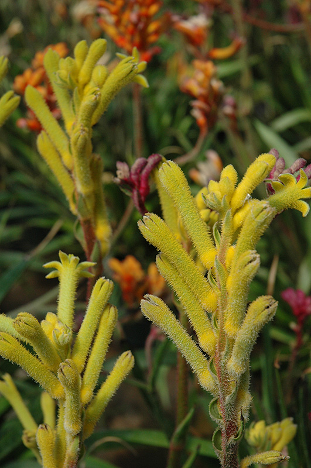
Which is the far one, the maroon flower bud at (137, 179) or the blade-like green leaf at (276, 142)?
The blade-like green leaf is deeper.
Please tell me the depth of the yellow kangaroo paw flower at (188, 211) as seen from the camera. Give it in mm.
The yellow kangaroo paw flower at (188, 211) sits about 252 mm away.
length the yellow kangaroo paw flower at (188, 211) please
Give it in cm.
I make the yellow kangaroo paw flower at (188, 211) about 4 cm.
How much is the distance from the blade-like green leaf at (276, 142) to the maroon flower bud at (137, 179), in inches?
Approximately 11 in.
